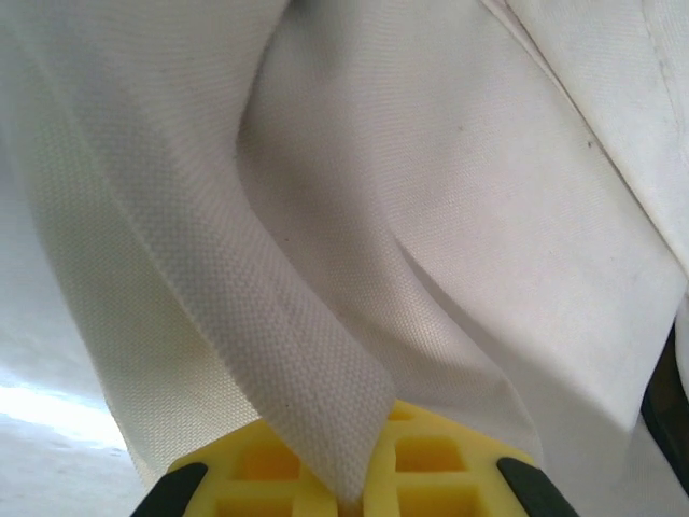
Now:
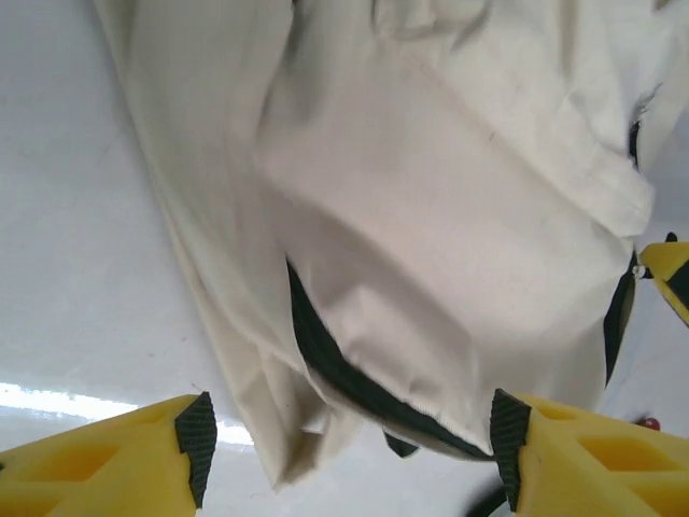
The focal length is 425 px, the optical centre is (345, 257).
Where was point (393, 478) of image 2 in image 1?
out of view
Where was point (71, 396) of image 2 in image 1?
out of view
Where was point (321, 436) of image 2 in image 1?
out of view
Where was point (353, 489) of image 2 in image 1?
out of view
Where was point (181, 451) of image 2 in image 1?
on the gripper
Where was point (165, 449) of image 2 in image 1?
on the gripper
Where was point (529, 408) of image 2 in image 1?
on the gripper
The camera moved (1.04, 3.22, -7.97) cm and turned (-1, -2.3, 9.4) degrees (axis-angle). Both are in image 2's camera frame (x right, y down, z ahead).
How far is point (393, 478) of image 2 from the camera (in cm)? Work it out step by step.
Same point in image 1: out of view, so can't triangulate
Depth by eye ~ 30.2 cm
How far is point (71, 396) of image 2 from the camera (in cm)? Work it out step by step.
Same point in image 1: out of view, so can't triangulate
Depth by eye ~ 18.4 cm
